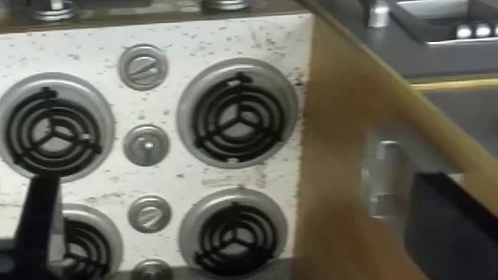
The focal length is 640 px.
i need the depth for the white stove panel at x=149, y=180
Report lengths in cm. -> ~73.9 cm
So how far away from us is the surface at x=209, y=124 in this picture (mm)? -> ~717 mm
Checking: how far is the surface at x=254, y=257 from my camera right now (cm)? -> ~82.9 cm
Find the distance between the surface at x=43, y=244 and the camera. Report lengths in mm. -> ~120 mm
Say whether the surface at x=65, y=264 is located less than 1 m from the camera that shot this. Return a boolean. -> true
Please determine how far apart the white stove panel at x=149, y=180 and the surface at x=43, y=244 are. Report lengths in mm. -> ~624 mm
